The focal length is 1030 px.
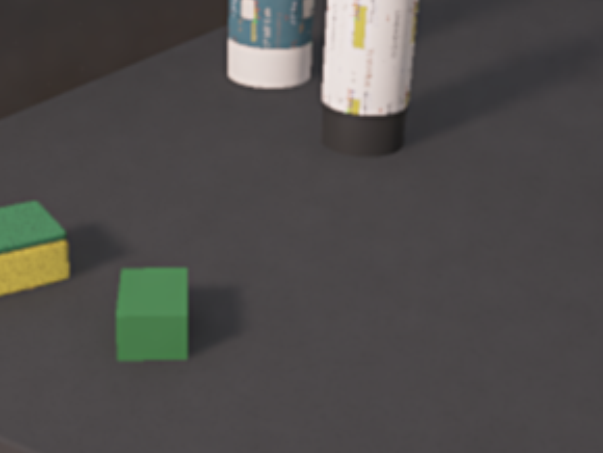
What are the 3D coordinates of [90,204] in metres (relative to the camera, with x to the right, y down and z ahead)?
(-0.163, -0.017, 0.788)

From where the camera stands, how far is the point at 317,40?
48.25 inches

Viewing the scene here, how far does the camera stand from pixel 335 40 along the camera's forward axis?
34.25 inches

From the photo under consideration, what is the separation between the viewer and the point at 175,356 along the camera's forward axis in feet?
1.984

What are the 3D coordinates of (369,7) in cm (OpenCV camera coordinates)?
(5.6, -18.2, 84.2)

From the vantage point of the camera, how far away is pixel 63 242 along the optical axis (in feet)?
2.199

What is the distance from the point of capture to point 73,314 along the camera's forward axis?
645 millimetres

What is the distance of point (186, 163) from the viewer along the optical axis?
87.0 centimetres

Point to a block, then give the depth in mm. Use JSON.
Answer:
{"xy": [152, 314], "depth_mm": 592}

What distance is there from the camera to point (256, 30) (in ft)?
3.398

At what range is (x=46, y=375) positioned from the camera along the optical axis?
1.921 feet
